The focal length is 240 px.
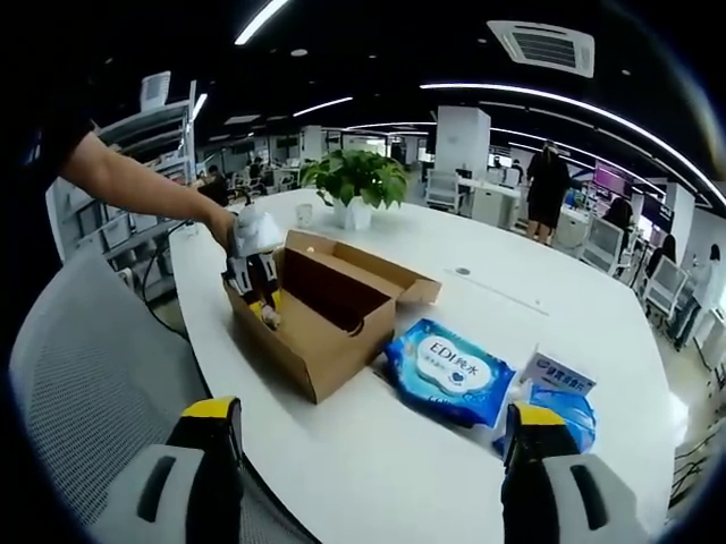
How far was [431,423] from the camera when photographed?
25.8 cm

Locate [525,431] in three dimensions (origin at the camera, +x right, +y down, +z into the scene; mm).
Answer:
(61, 55, 69)

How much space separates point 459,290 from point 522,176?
5898mm

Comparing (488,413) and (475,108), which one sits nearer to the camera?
(488,413)

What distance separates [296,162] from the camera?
5691 mm

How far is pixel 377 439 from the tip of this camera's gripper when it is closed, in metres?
0.163

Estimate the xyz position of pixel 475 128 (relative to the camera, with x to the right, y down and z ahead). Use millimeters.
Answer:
(2345, -3707, 4147)

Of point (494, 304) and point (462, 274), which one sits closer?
point (494, 304)

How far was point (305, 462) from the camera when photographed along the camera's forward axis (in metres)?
0.209

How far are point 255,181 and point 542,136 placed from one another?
295.85 inches

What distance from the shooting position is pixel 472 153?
4478 mm

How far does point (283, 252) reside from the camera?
1.579 ft

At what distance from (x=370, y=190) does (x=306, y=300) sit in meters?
0.457

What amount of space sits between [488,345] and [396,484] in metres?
0.275

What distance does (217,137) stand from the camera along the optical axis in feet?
14.299

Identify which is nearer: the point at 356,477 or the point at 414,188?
the point at 356,477

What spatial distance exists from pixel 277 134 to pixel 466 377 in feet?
23.516

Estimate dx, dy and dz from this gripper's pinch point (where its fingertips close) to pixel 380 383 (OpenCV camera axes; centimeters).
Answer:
(0.0, 7.1, 18.4)

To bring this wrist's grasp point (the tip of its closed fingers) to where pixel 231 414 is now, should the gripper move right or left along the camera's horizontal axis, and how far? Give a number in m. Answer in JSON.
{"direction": "left", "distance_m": 0.070}

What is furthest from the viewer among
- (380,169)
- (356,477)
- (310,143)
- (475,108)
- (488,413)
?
(310,143)

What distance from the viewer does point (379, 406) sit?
0.922 feet

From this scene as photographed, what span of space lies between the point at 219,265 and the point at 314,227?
0.406 m

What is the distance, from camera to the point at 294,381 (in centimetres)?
29.8

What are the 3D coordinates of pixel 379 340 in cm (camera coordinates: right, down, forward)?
(1.0, 6.9, 33.3)

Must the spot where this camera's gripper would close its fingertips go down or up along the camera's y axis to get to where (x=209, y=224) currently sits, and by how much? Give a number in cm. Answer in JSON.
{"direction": "up", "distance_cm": 16.3}

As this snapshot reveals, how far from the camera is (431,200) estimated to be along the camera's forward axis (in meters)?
3.227

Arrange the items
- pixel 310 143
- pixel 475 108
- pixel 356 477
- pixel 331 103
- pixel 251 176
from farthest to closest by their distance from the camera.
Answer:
pixel 310 143 → pixel 251 176 → pixel 331 103 → pixel 475 108 → pixel 356 477
